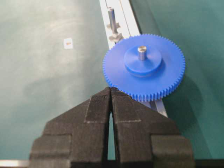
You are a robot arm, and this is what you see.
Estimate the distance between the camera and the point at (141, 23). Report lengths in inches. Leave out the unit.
18.2
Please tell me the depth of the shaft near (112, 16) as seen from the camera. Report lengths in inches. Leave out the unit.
15.2
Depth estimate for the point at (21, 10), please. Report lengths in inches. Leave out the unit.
21.7
